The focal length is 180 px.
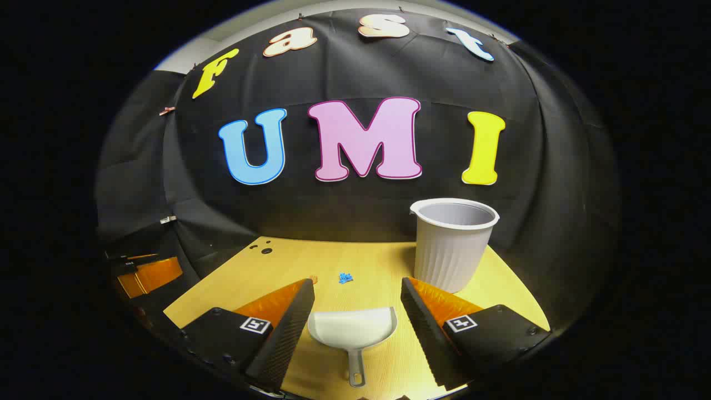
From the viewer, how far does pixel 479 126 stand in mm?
456

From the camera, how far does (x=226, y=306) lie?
348 millimetres

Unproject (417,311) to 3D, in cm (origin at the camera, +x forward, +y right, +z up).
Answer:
(9.5, 4.2, -8.3)

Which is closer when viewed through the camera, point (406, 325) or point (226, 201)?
point (406, 325)

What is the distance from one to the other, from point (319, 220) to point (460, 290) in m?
0.597

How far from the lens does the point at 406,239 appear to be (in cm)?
71.4

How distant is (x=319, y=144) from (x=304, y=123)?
10.7 centimetres

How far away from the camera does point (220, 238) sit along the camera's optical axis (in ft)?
2.389

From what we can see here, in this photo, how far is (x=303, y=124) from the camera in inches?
21.63

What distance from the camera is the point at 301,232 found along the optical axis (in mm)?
769

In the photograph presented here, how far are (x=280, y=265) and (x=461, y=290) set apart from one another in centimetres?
63.9

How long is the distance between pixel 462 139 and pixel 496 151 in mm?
155

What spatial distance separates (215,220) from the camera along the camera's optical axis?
2.378 ft

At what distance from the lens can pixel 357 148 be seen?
0.567 m

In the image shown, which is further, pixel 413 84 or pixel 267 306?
pixel 413 84

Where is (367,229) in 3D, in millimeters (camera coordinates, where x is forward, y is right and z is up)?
(715, 47, -116)

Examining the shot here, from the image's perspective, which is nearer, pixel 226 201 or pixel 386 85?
pixel 386 85
